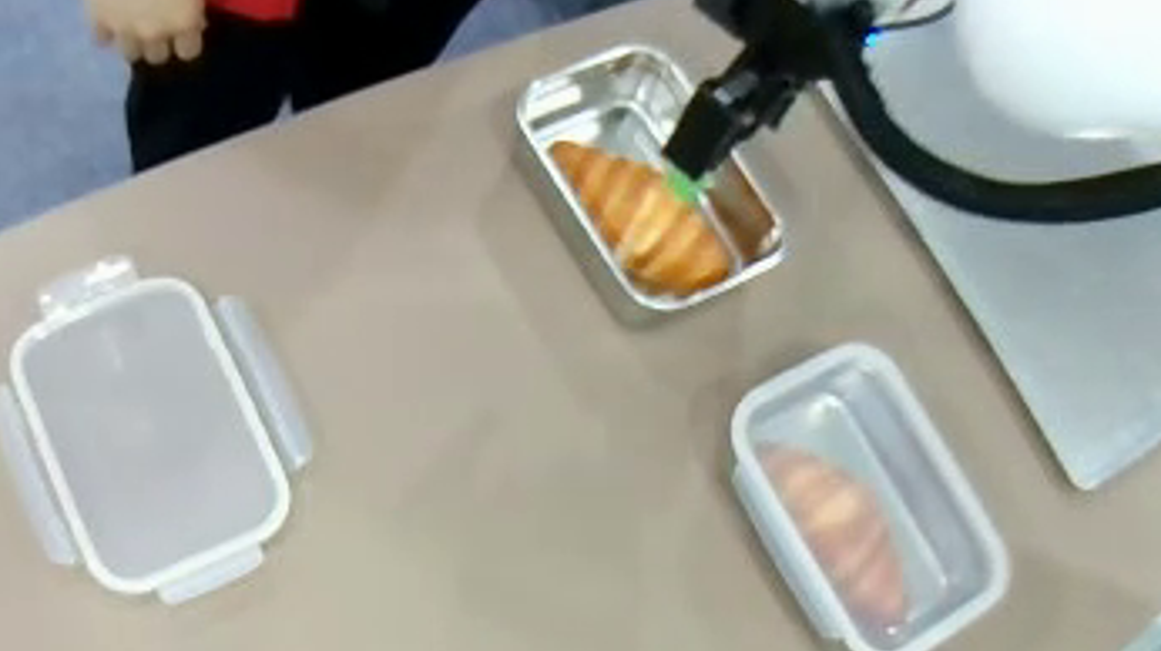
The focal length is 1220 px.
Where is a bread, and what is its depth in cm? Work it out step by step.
Pixel: (662, 239)
Endpoints: (606, 152), (695, 291)
Span in the image = √((695 − 606)² + (291 − 152)²) = 165 px
Actual span ≈ 11.0 cm
Distance = focal length × actual span / span in the image = 1220 × 11.0 / 165 = 81.3 cm
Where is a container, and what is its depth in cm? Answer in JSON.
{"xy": [843, 407], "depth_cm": 79.8}
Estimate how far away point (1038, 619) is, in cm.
78.5
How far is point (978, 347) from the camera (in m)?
0.843
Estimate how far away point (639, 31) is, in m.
0.876
